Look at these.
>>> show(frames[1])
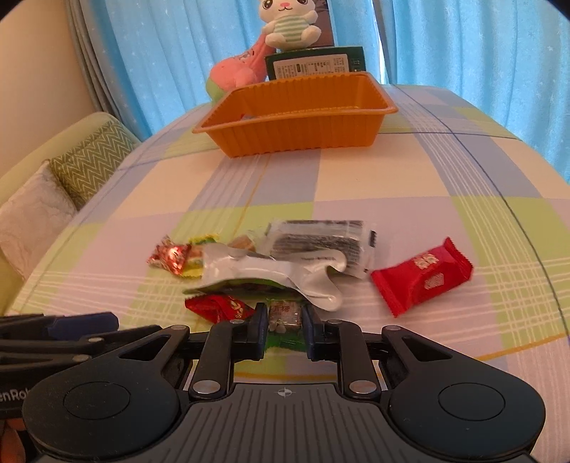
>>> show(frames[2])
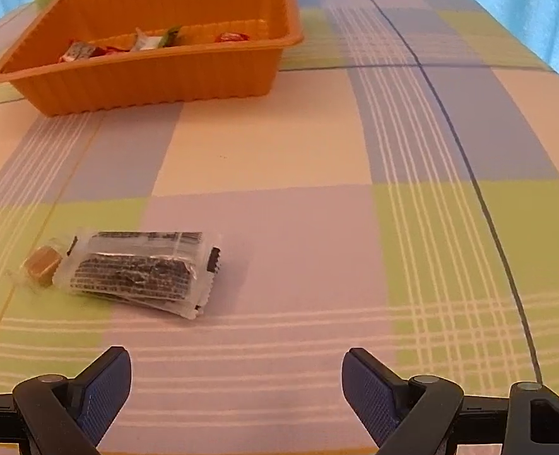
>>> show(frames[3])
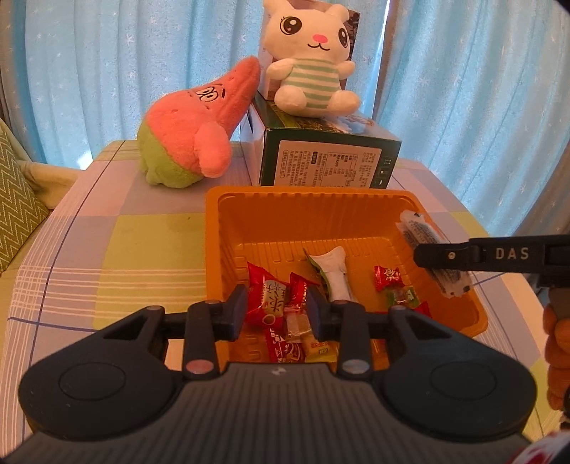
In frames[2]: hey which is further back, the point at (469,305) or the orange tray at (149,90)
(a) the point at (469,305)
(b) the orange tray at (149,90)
b

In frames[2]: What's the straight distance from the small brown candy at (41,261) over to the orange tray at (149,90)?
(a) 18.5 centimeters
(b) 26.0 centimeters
a

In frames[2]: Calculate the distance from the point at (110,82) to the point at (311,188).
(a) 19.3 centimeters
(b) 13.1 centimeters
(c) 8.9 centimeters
a

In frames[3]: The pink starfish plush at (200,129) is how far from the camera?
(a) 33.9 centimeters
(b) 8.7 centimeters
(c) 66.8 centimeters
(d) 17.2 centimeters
a

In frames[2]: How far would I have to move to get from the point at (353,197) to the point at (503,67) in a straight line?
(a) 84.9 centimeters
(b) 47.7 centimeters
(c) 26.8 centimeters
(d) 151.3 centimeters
c

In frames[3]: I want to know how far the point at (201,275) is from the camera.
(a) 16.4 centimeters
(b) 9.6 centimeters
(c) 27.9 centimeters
c

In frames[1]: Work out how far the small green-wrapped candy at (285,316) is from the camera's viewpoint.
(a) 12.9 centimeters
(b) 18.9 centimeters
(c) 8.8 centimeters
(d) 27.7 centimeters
a

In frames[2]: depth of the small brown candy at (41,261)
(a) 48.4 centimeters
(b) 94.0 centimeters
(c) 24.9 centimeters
c

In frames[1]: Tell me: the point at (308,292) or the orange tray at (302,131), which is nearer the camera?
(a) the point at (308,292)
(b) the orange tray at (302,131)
a

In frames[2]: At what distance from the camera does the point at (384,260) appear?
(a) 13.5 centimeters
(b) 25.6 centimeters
b

